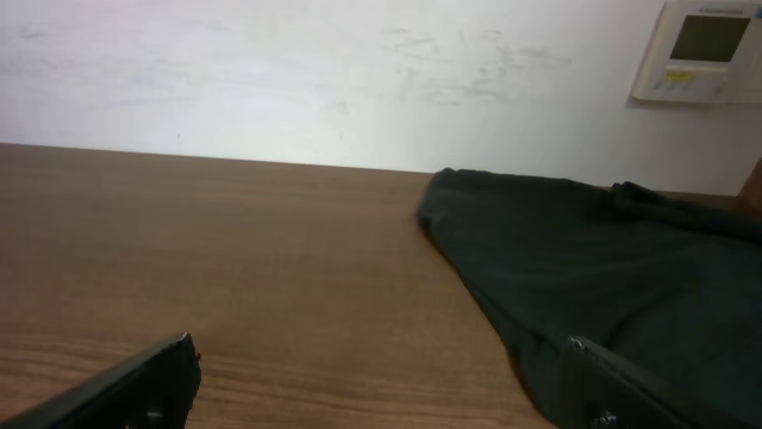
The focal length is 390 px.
How far should I advance the hand so its fingertips are level with the cloth at (623, 267)? Round it. Say it as you would aloud.
twenty-five centimetres
is the cloth at (623, 267) more right than the gripper fingers
yes
